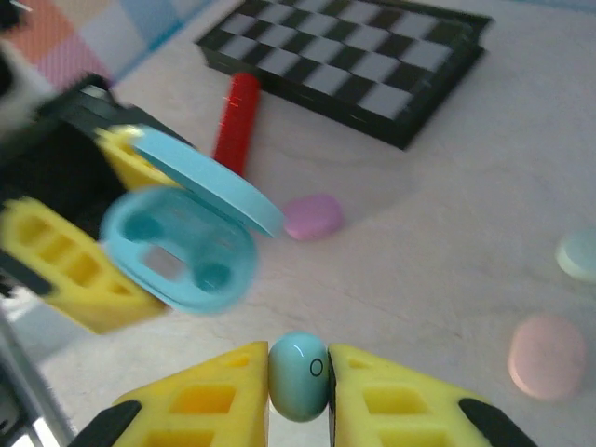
How far into the scene is the lilac oval case at (312, 216), counting from the camera?
Answer:
about 0.357 metres
Which is more close to camera, the red toy brick at (238, 122) or the pink oval case at (547, 356)?
Answer:
the pink oval case
Between the tiny pale-blue plastic earbud at (298, 381) and the spot at (477, 354), which is nearer the lens?
Answer:
the tiny pale-blue plastic earbud at (298, 381)
Along the camera's optical axis, how much farther is the spot at (338, 46) than the spot at (82, 142)?
Answer:
about 0.289 metres
Is it the mint oval case at (579, 253) or the spot at (389, 205) that's closer to the camera?
Answer:
the mint oval case at (579, 253)
I'm trying to tell which is farther from the camera, the spot at (502, 47) or the spot at (569, 356).
Answer:
the spot at (502, 47)
